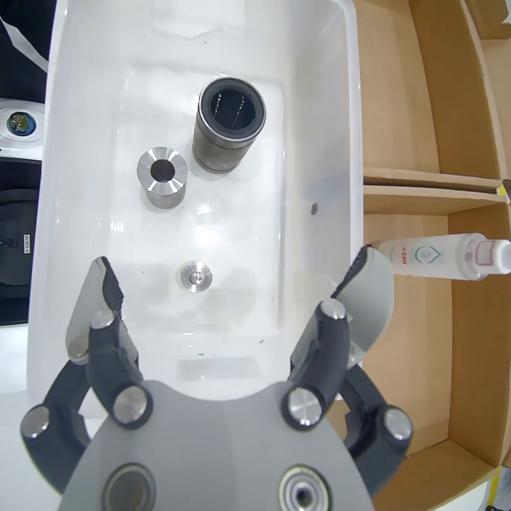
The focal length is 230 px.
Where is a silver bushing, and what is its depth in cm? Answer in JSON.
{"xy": [162, 176], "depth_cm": 18.4}
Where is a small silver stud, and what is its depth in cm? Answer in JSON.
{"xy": [196, 277], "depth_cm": 22.7}
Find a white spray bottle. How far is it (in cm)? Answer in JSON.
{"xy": [449, 256], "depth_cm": 18.2}
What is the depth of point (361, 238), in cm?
15.3
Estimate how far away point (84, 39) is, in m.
0.15
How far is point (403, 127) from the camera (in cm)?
27.8
